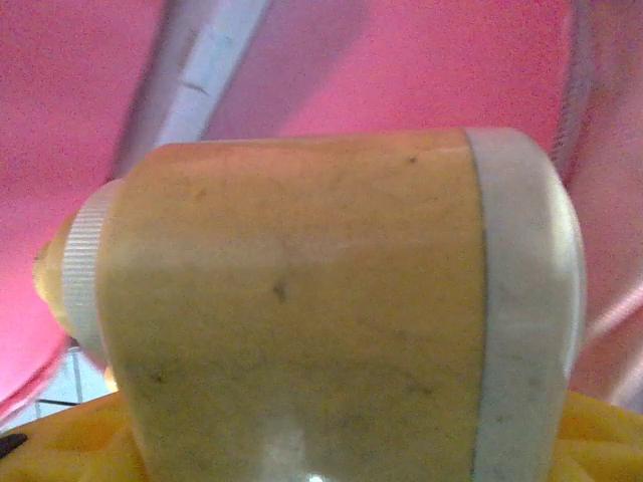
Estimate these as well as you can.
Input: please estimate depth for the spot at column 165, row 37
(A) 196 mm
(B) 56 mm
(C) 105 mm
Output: (A) 196 mm
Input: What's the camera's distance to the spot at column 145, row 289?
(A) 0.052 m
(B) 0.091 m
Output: (A) 0.052 m
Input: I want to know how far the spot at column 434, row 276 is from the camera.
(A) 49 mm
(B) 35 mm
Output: (A) 49 mm
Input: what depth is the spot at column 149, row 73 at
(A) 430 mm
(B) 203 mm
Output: (B) 203 mm
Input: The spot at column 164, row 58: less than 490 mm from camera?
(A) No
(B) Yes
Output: (B) Yes
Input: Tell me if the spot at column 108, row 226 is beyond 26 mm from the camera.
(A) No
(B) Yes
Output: (B) Yes
